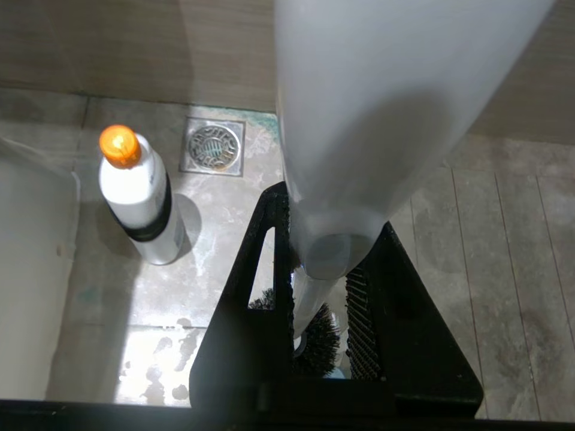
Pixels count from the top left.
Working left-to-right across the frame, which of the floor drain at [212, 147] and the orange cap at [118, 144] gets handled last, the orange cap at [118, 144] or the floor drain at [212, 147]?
the floor drain

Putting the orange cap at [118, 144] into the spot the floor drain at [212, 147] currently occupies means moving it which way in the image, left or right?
right

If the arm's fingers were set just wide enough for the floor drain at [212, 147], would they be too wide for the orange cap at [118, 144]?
yes

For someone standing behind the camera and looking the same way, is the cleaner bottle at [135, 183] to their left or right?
left

